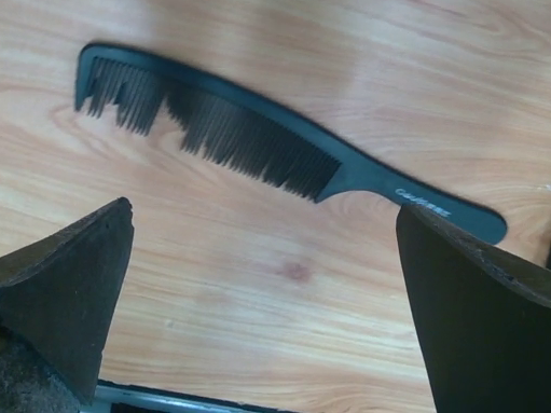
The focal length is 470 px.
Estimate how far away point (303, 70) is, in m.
0.181
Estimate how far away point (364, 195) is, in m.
0.212
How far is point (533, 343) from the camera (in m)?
0.074
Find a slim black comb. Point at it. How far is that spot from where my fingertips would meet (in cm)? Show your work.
Where the fingertips would meet: at (263, 213), depth ≈ 14.9 cm
Slim black comb: at (251, 135), depth ≈ 19.4 cm
Ahead = object depth − fingertip depth = 19.4 − 14.9 = 4.5 cm
Right of the fingertips ≈ -0.5 cm
Down from the fingertips ≈ -2.7 cm
Straight-line distance = √(ahead² + right² + down²) = √(4.5² + (-0.5)² + (-2.7)²) = 5.3 cm
